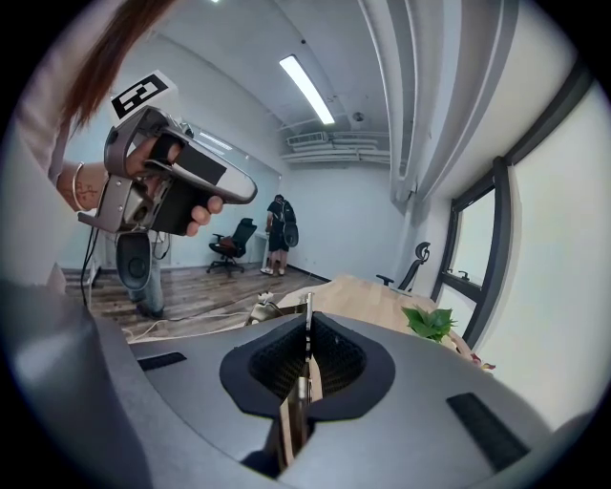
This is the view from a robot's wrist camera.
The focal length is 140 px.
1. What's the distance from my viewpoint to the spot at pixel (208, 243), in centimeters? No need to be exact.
approx. 240 centimeters
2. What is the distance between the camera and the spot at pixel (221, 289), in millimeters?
approx. 1741 millimeters
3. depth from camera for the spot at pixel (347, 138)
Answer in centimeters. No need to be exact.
approx. 246 centimeters
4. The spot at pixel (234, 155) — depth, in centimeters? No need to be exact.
approx. 244 centimeters
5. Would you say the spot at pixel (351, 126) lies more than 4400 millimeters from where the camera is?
no
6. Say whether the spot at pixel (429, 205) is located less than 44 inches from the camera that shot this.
no
